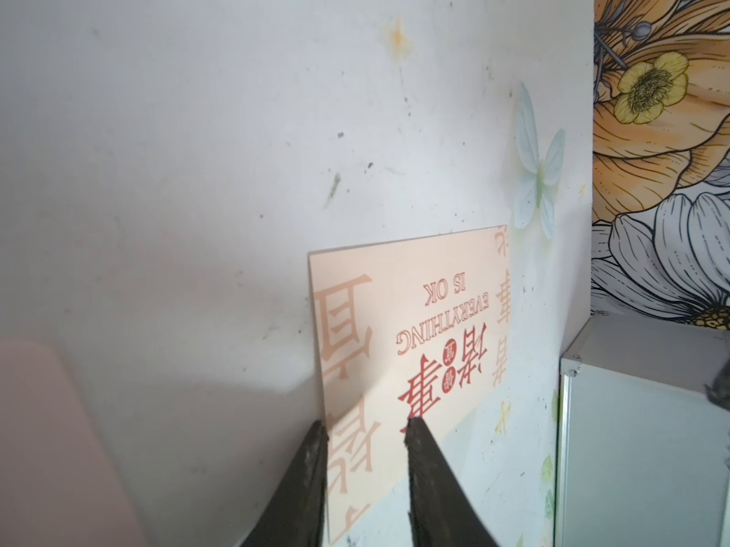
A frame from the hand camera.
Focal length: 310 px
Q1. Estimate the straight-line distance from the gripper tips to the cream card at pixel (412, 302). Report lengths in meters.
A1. 0.051 m

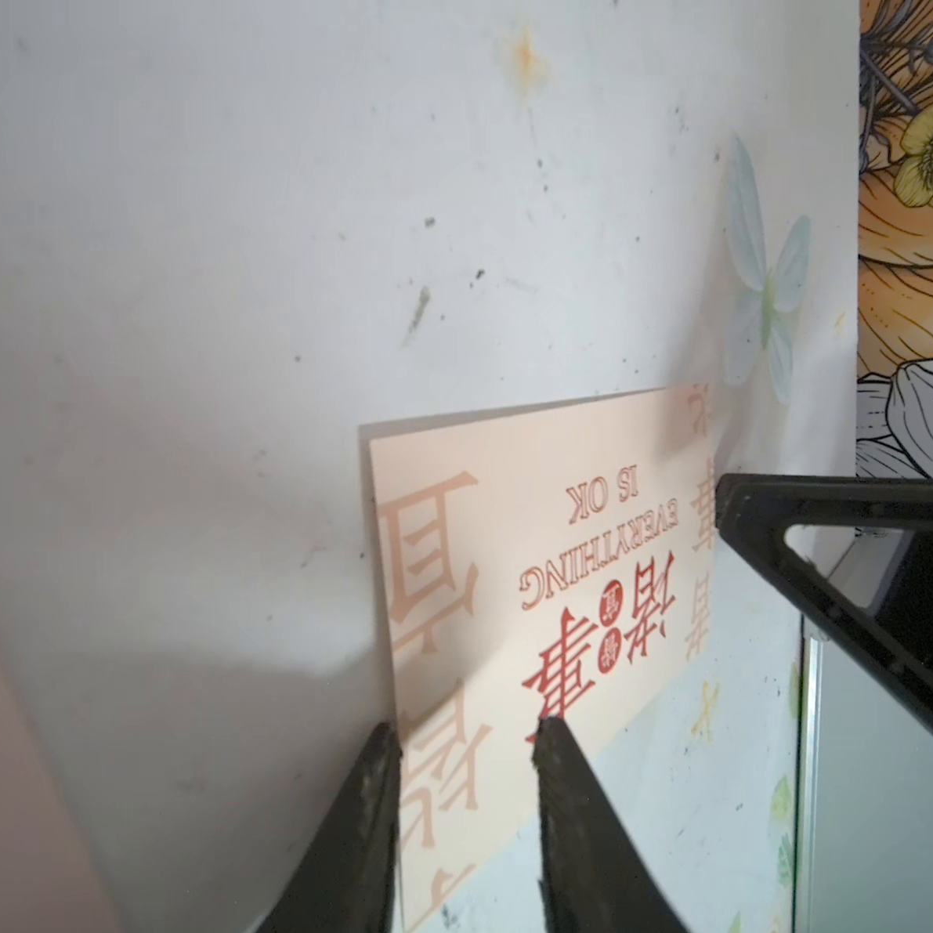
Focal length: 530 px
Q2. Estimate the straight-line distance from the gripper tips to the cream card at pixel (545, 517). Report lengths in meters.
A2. 0.051 m

